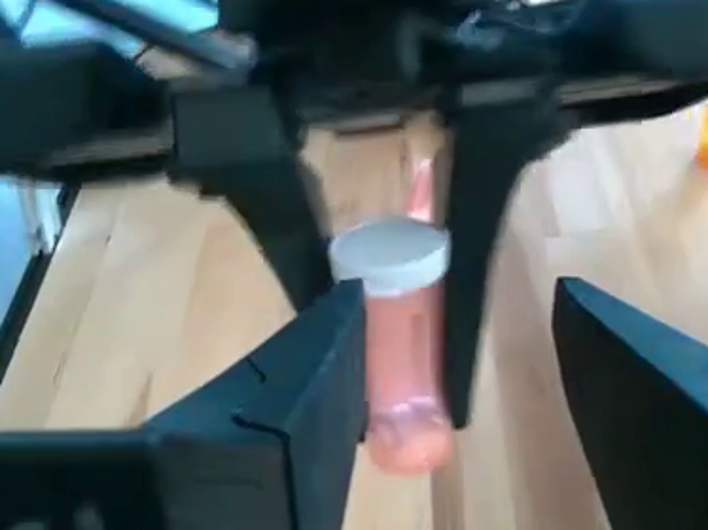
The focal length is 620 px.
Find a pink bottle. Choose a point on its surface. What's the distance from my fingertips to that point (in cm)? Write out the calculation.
Where the fingertips would meet: pixel (472, 302), depth ≈ 10.9 cm
Pink bottle: pixel (404, 337), depth ≈ 13.8 cm
Ahead = object depth − fingertip depth = 13.8 − 10.9 = 2.9 cm
Right of the fingertips ≈ -1.3 cm
Down from the fingertips ≈ 1.3 cm
Straight-line distance = √(ahead² + right² + down²) = √(2.9² + (-1.3)² + 1.3²) = 3.4 cm
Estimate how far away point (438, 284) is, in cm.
14.0
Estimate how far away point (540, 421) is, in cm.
34.9
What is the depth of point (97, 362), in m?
0.44
